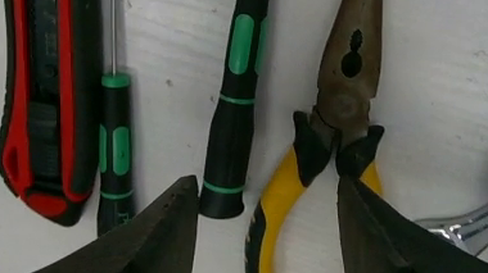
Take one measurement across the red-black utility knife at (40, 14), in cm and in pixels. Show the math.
Physical span ~ 3.2 cm
Edge pixels: (7, 15), (99, 13)
Span in pixels = sqrt((99 - 7)**2 + (15 - 13)**2) = 92 px
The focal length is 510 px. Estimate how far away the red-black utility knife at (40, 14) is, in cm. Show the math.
Distance = focal length * physical span / span in pixels = 510 * 3.2 / 92 = 17.7 cm
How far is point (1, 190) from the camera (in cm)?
22.6
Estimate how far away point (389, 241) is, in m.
0.094
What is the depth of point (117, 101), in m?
0.193
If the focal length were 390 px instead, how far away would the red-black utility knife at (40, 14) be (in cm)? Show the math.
Distance = focal length * physical span / span in pixels = 390 * 3.2 / 92 = 13.6 cm
